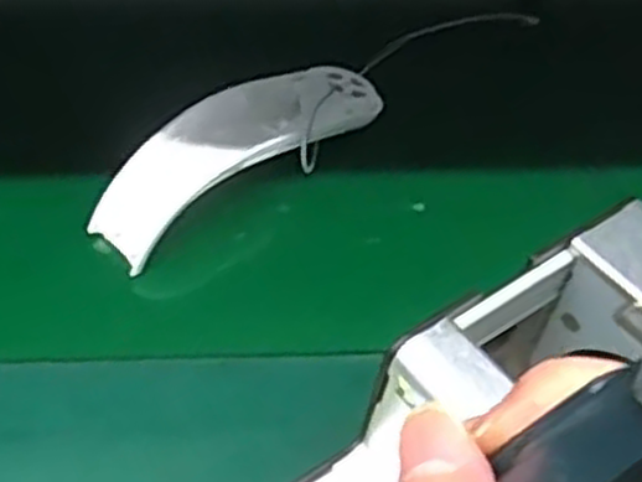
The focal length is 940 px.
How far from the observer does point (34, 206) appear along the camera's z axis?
1.747 ft

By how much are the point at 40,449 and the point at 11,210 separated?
170 mm

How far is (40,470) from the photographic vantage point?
1.349 ft

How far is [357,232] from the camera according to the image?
0.559 metres

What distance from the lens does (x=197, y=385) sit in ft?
1.489

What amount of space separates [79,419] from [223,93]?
0.203 m

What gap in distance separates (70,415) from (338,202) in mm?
207

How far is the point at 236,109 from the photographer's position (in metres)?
0.537

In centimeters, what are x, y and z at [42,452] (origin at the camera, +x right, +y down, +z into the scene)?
(-12.6, 9.6, 41.7)

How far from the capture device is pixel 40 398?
16.97 inches

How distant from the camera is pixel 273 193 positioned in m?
0.549

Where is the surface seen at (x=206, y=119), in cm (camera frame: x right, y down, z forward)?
(-6.5, -6.9, 53.2)

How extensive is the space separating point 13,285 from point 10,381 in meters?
0.112

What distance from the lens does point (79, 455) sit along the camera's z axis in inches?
16.54

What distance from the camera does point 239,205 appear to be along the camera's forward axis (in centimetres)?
53.9

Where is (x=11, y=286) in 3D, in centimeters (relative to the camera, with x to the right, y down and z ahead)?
(-18.0, 2.7, 53.2)

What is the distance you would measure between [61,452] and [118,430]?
0.095 feet
